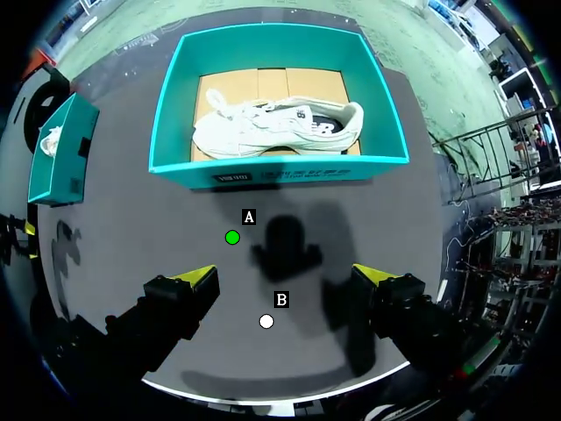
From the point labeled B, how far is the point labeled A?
18.8 centimetres

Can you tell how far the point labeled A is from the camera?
33.2 centimetres

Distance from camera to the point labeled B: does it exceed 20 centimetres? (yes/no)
Yes

